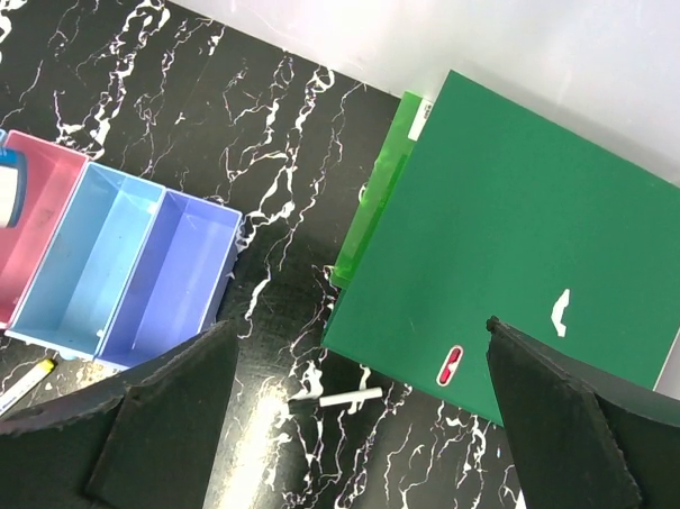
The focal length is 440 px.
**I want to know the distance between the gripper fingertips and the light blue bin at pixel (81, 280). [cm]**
41.7 centimetres

